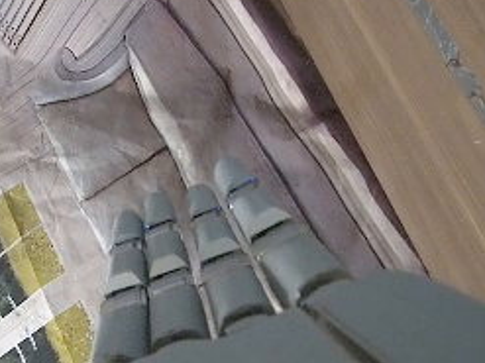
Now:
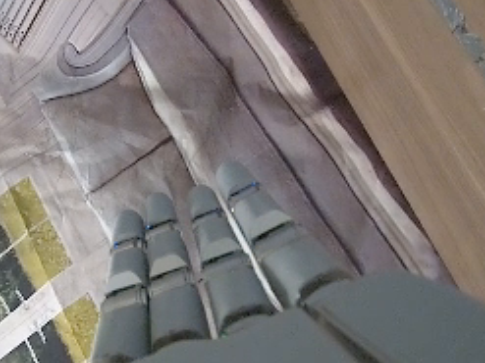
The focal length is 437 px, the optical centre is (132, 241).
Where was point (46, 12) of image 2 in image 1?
[44, 16]
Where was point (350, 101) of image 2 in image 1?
[345, 118]
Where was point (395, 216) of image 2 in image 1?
[387, 233]
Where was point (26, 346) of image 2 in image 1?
[16, 352]
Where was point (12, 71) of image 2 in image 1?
[9, 74]
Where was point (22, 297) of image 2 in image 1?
[14, 303]
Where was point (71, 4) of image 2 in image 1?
[69, 10]
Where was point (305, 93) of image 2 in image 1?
[301, 107]
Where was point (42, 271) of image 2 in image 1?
[34, 278]
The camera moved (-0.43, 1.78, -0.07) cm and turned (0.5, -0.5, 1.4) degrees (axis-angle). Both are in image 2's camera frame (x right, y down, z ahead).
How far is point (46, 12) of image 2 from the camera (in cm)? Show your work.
Match in image 1: (44, 16)
Lens distortion: small, but non-square pixels can throw off triangulation
Depth by eye ≈ 70.7 cm
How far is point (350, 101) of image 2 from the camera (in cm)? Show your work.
Match in image 1: (345, 118)
Lens distortion: small, but non-square pixels can throw off triangulation
Depth by eye ≈ 55.0 cm
